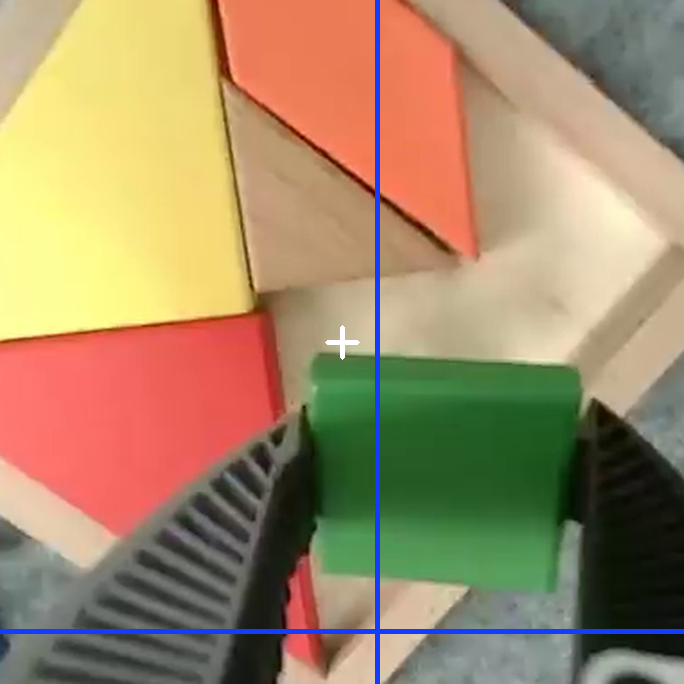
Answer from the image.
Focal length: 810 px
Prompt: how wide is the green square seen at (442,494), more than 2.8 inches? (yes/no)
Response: No

